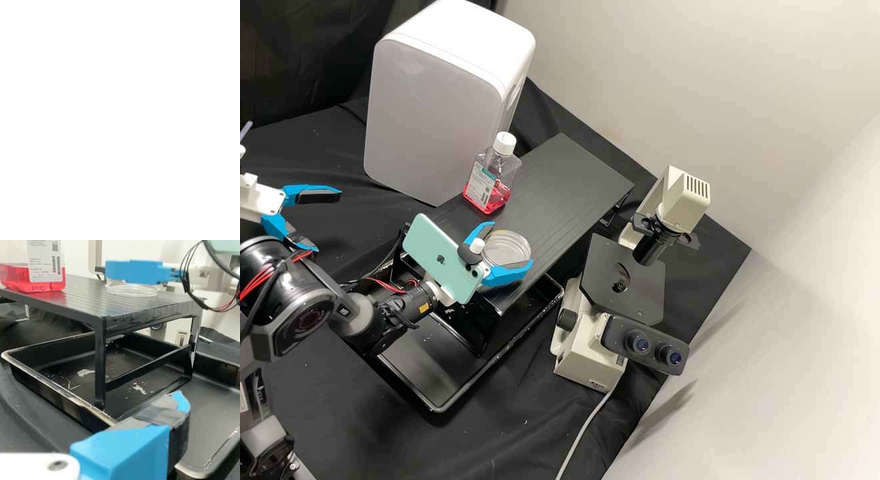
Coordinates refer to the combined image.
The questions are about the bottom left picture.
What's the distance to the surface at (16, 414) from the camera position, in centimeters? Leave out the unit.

36

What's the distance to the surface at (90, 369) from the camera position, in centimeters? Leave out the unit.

54

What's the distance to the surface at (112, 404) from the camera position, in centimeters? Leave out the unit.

43

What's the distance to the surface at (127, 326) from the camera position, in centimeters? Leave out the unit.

31

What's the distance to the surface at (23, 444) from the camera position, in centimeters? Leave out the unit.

33

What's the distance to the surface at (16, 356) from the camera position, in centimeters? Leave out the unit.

49

